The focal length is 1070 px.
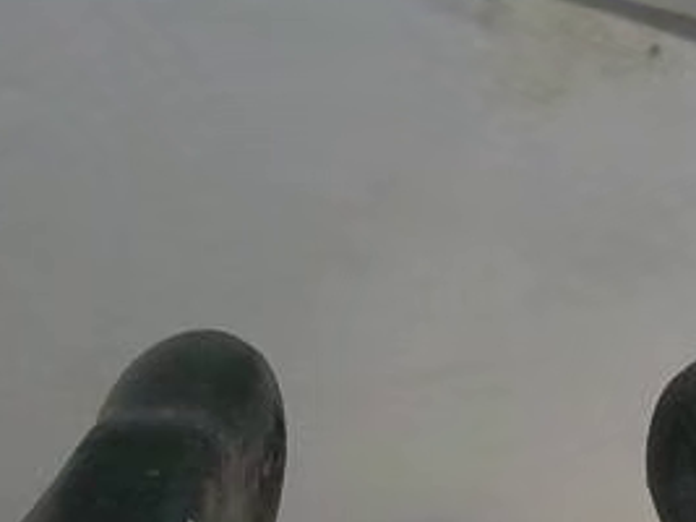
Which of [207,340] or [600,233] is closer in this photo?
[207,340]

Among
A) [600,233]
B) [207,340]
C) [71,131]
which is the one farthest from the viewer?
[600,233]

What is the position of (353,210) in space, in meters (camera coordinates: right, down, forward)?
(0.003, -0.023, 0.494)

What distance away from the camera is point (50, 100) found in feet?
1.463

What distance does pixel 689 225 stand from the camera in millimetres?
525

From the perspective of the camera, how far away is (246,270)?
0.503 metres

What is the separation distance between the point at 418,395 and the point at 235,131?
0.180 m

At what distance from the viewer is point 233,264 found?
19.72 inches

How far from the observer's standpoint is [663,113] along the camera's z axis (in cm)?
48.6

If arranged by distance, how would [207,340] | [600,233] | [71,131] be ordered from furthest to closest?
1. [600,233]
2. [71,131]
3. [207,340]

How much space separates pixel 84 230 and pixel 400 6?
171 mm

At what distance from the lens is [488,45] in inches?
18.04

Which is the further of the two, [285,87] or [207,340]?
[285,87]

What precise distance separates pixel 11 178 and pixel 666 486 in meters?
0.405

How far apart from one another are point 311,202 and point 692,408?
396 millimetres

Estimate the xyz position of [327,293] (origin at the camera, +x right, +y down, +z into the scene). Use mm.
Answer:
(-10, 17, 516)

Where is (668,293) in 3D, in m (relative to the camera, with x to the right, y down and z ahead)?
(0.168, 0.018, 0.547)

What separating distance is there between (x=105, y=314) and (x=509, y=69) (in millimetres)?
219

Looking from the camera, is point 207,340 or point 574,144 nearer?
point 207,340

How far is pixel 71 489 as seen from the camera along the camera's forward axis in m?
0.071

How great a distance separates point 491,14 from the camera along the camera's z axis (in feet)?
1.480

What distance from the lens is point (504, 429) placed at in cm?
58.1

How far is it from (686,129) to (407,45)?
14.3 centimetres
